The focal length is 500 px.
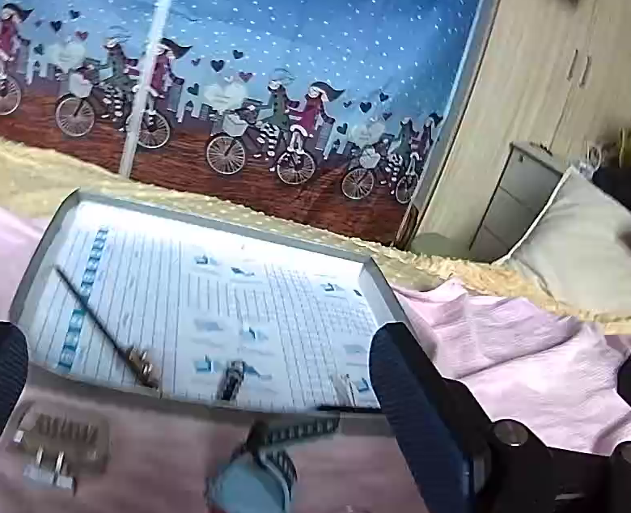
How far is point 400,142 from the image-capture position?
1.250m

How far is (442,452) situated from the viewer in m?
0.082

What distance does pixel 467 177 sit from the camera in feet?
4.595

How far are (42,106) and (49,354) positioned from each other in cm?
87.8

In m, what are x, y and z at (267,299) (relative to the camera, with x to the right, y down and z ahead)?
(-0.047, 0.043, 0.490)

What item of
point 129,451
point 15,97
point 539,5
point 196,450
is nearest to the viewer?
point 129,451

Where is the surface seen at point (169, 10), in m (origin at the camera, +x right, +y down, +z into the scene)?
(-0.295, -0.524, 0.934)

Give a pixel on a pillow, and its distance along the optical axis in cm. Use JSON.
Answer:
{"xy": [580, 240], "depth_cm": 93.2}

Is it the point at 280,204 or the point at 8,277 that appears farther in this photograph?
the point at 280,204

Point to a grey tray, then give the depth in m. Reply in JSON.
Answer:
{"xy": [62, 232], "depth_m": 0.429}

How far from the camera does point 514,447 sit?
0.255ft

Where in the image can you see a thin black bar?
(345, 408)

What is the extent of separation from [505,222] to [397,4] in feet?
2.238

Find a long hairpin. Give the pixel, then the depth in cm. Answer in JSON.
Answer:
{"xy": [103, 321], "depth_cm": 37.2}

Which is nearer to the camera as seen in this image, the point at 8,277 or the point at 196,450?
the point at 196,450

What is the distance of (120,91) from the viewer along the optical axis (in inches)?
39.18

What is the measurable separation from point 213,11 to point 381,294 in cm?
75.0

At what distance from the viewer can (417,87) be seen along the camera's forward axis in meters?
1.180

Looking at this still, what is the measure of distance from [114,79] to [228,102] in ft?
0.863

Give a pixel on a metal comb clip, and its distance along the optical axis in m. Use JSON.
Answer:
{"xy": [58, 447], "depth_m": 0.241}

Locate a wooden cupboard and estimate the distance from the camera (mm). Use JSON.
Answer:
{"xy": [564, 38], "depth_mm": 1243}

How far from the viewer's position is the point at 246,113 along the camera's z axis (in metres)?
1.082

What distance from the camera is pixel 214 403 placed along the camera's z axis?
322 mm
